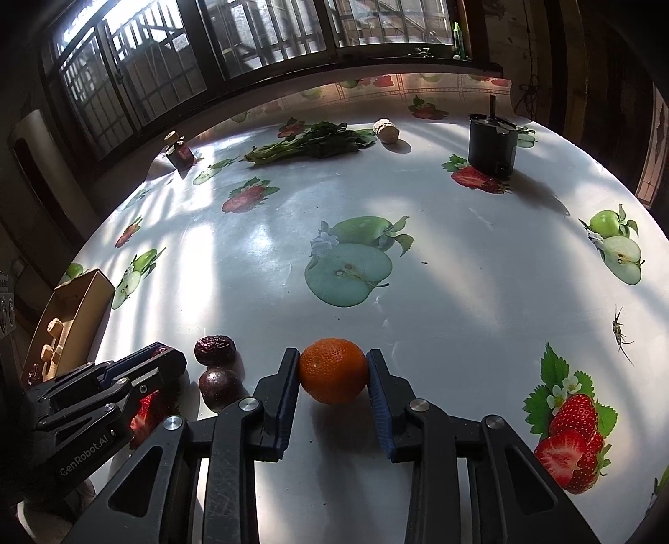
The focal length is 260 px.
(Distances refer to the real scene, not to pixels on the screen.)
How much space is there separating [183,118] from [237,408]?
1494 millimetres

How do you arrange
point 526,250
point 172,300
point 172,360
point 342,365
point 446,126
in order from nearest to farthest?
point 342,365
point 172,360
point 526,250
point 172,300
point 446,126

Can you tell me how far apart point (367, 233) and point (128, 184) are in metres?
1.889

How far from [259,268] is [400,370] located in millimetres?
131

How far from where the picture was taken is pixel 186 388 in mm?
144

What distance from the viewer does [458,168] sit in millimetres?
239

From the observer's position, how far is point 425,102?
0.380m

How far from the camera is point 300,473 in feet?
0.335

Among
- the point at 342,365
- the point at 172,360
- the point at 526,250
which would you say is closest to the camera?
the point at 342,365

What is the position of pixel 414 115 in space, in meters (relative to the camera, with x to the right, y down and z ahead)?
(0.155, -0.320, 0.376)

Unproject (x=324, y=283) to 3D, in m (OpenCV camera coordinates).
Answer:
(-0.004, -0.004, 0.174)

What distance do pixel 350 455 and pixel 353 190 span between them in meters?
0.225

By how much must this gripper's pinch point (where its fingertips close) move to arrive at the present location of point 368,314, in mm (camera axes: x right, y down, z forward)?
(22, -22, 23)

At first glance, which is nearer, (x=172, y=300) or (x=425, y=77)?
(x=172, y=300)

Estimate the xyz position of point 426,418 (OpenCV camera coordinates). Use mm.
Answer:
(31, 41, 70)

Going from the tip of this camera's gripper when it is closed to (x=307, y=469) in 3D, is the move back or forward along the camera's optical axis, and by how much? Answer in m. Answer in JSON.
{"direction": "back", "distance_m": 0.026}

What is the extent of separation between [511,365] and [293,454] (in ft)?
0.410

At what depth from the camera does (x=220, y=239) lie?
23.8 centimetres

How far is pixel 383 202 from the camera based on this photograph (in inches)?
8.62

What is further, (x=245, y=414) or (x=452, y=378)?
(x=452, y=378)

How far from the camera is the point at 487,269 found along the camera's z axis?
0.152 meters

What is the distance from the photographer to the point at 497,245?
0.534 ft

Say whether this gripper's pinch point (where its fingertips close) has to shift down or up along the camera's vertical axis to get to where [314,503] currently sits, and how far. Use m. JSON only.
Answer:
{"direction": "down", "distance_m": 0.066}

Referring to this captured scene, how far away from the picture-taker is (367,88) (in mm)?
392

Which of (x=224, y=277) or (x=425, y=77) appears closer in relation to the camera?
(x=224, y=277)

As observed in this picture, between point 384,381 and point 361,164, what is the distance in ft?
0.847

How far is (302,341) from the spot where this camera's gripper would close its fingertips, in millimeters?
28
